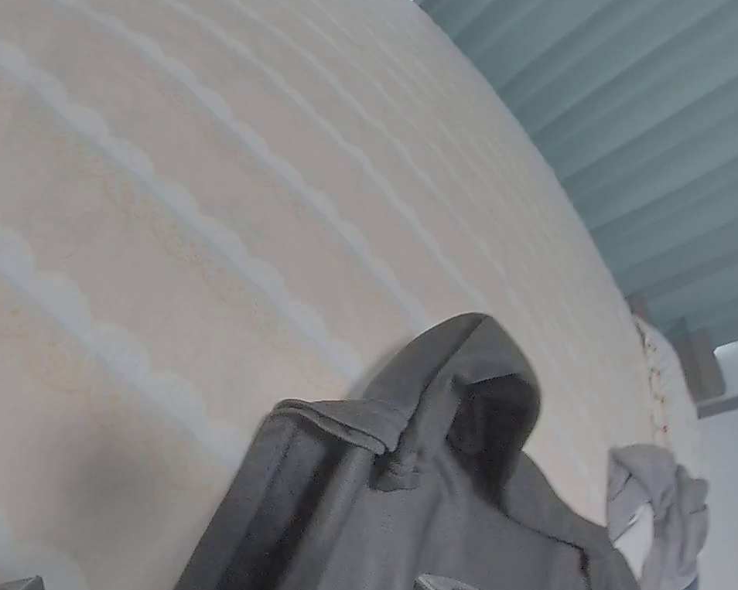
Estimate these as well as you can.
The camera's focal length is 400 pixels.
Estimate depth: the surface at column 353, row 93. Use meters. Round it.
Answer: 0.36 m
What's the front-to-back distance from the surface at column 176, row 546 to the surface at column 288, row 110, relative to the camera? Use meters. Round it.
Answer: 0.16 m
Which is further off, the surface at column 491, row 187 or the surface at column 312, row 491?
Answer: the surface at column 491, row 187
Give me the depth of the surface at column 32, row 488. Use meters. Round it.
Answer: 0.08 m
I'm checking: the surface at column 265, row 479 further than 0.076 m from the camera? Reply YES or NO.
Answer: YES
